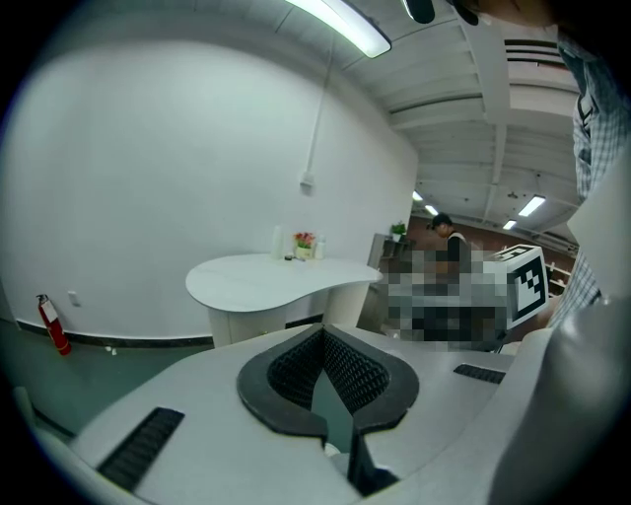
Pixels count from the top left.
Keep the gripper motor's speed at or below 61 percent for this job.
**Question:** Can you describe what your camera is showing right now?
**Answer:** A wide fisheye view shows a white-walled room with a curved white table, part of your own pale body or gripper in front, and people off to the right.

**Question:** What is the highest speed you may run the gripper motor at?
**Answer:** The gripper motor may run at up to 61 percent.

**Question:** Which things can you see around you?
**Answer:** I can see a white table, a small pot of flowers, a fire extinguisher, ceiling lights, a black-and-white patterned marker and people.

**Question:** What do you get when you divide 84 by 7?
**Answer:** Dividing 84 by 7 gives 12.

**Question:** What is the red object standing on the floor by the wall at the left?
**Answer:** A fire extinguisher

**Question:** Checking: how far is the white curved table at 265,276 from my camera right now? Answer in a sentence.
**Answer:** The z-distance from the camera to the white curved table at 265,276 is 0.68 m.

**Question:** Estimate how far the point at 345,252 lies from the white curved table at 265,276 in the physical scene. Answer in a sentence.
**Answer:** The 3D distance between the white curved table at 265,276 and the point at 345,252 comes to 0.94 m.

